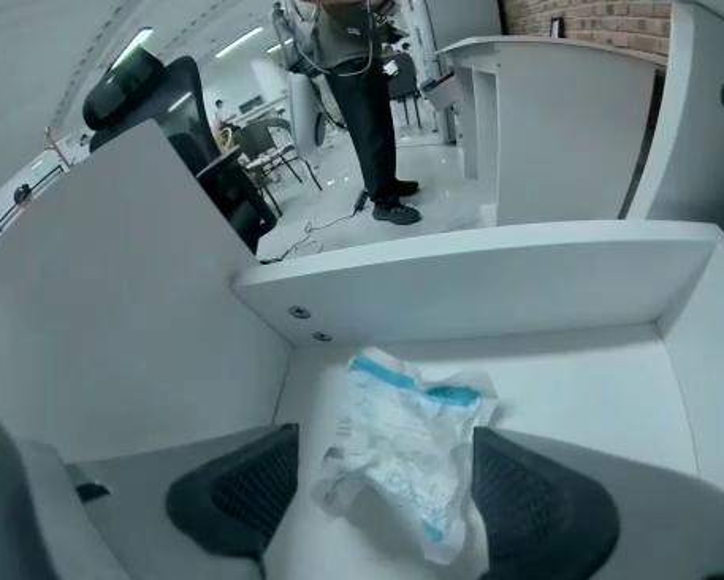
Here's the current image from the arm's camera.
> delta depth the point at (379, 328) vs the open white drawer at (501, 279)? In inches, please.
About 2.1 inches.
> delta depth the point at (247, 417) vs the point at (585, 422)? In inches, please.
About 2.2 inches.
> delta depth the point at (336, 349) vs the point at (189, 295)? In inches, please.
About 2.3 inches.
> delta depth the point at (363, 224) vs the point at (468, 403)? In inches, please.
About 49.3 inches.
